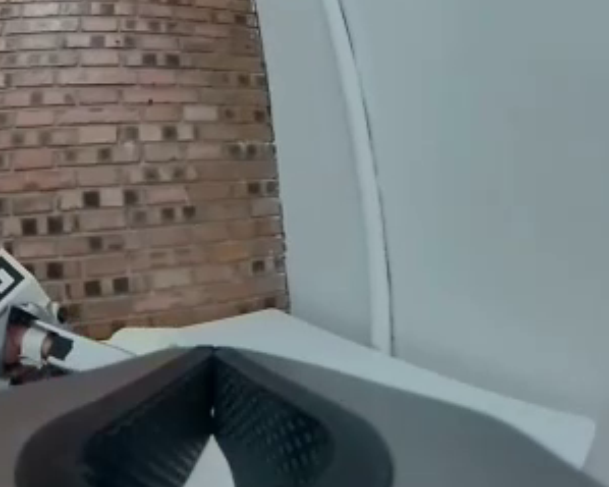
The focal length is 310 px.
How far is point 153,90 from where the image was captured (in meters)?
0.741

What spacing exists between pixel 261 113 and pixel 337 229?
18.49 inches

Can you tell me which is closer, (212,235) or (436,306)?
(436,306)

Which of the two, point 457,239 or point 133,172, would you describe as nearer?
point 457,239

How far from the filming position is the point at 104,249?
2.311 feet

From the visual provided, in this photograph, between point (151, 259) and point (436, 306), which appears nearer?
point (436, 306)

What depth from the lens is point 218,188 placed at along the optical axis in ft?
2.857

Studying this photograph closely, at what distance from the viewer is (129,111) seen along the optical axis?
0.709 metres

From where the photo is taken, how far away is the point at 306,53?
0.740m

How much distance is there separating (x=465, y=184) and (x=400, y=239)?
168mm

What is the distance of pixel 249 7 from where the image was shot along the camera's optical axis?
89.3cm

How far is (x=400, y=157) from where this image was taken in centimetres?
57.6

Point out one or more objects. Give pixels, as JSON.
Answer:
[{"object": "table", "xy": [375, 375]}]

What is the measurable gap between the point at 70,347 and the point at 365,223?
56.3 centimetres

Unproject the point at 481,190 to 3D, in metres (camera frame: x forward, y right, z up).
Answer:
(0.458, 0.272, 0.072)

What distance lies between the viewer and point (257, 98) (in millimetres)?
925

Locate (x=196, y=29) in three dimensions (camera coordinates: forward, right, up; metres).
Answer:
(0.796, -0.316, 0.688)

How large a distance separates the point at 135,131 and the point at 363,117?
603 mm
